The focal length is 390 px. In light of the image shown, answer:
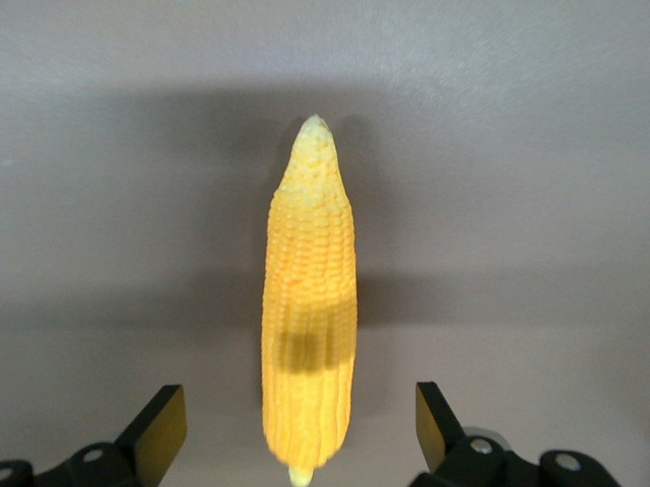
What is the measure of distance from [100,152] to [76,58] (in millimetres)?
42

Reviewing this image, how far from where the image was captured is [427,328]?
0.22 metres

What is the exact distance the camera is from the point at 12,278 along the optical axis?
0.22 metres

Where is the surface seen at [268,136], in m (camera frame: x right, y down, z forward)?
(-0.028, -0.052, 0.186)

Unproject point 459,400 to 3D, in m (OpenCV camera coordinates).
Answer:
(0.081, 0.096, 0.240)

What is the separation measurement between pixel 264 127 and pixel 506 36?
0.11 meters

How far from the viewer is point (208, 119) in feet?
0.60

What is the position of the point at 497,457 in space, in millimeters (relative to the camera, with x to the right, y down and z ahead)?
(43, 54, 100)

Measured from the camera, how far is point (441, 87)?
6.88 inches

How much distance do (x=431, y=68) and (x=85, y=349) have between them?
0.25 meters

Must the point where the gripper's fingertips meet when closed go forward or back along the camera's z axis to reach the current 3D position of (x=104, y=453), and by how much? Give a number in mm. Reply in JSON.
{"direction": "back", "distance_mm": 61}

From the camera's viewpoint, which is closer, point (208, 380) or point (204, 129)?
point (204, 129)

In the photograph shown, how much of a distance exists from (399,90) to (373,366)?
0.503ft

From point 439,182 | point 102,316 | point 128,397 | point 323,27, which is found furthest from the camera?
point 128,397

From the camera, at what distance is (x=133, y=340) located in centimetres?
23.5

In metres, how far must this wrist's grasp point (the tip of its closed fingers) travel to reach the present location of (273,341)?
0.03

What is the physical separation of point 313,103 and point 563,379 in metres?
0.21

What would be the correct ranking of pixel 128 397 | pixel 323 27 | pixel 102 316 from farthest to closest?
pixel 128 397, pixel 102 316, pixel 323 27

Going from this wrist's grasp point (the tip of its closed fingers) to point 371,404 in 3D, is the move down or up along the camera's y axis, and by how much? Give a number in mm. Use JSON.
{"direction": "down", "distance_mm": 40}

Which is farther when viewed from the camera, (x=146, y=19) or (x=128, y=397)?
(x=128, y=397)

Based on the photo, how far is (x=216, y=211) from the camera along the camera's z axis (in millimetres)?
202

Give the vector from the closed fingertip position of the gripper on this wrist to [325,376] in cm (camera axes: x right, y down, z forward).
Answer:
(1.0, 0.4, 2.5)

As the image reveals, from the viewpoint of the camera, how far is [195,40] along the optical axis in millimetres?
172

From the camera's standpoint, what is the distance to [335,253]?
0.567 ft

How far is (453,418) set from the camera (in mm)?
120

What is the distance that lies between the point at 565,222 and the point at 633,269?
4.8cm

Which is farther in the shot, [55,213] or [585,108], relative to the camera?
[55,213]
